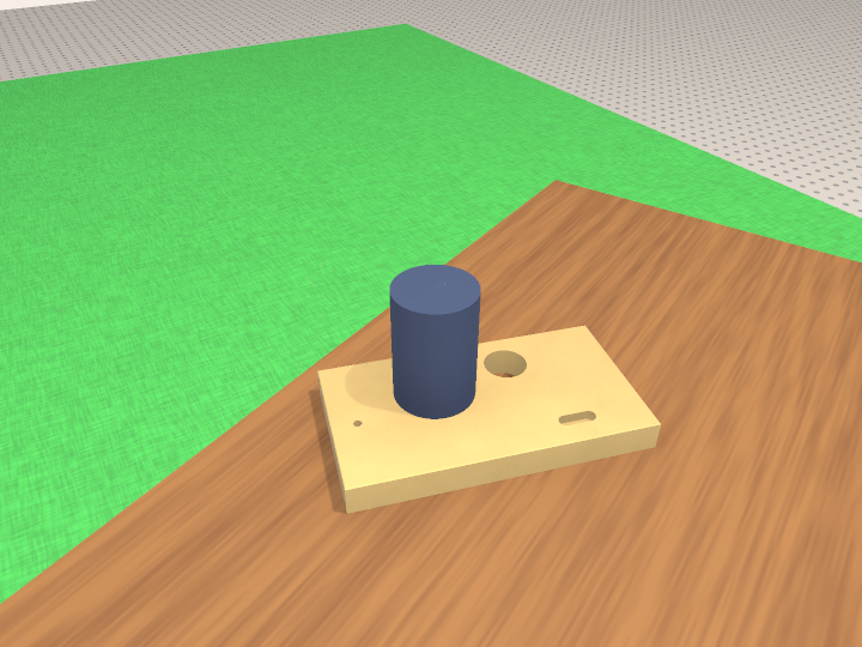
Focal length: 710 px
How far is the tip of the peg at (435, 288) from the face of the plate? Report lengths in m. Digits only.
0.07
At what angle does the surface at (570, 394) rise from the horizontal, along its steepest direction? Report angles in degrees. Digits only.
0
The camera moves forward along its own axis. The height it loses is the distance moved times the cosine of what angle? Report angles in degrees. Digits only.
54
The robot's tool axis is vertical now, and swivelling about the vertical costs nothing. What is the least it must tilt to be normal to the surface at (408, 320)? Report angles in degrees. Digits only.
90
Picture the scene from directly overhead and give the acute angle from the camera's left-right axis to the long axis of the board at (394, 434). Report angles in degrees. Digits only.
15
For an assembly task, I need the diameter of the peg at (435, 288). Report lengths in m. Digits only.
0.04
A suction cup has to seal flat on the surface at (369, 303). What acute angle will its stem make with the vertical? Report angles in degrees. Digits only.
0
